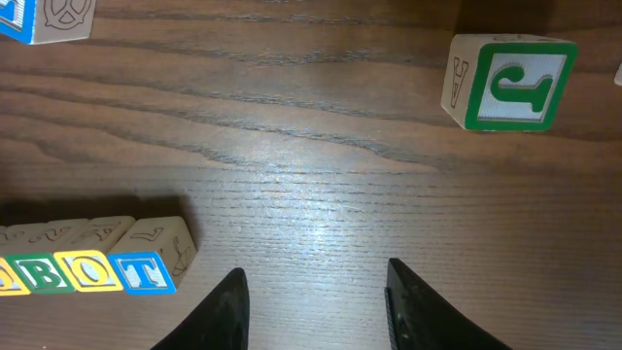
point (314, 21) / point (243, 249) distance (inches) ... 5.2
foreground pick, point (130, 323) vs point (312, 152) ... point (312, 152)
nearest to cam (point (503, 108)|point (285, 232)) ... point (503, 108)
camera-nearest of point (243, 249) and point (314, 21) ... point (314, 21)
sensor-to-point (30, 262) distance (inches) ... 6.6
